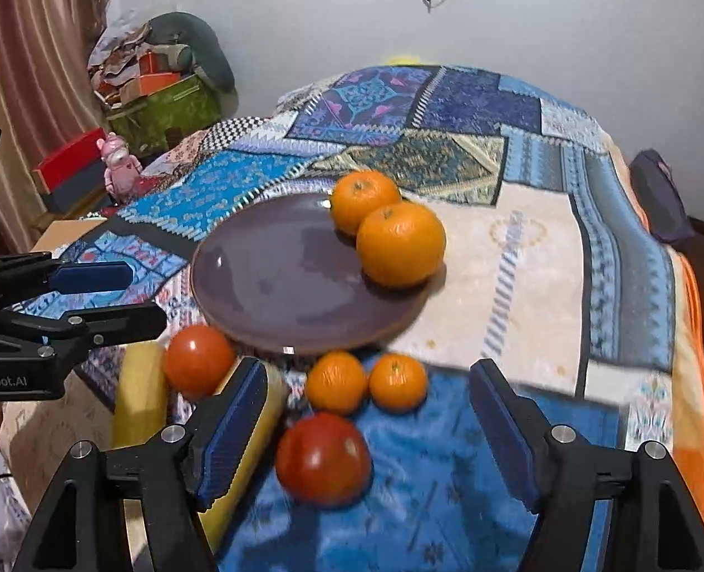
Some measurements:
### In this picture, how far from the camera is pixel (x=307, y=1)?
1073mm.

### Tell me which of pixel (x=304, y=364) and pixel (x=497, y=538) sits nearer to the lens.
Pixel (x=497, y=538).

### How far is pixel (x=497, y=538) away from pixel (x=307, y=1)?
1653mm.

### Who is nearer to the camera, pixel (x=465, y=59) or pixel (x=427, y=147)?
Pixel (x=427, y=147).

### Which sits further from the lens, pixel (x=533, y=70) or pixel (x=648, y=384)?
Pixel (x=533, y=70).

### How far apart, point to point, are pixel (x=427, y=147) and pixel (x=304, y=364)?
380mm.

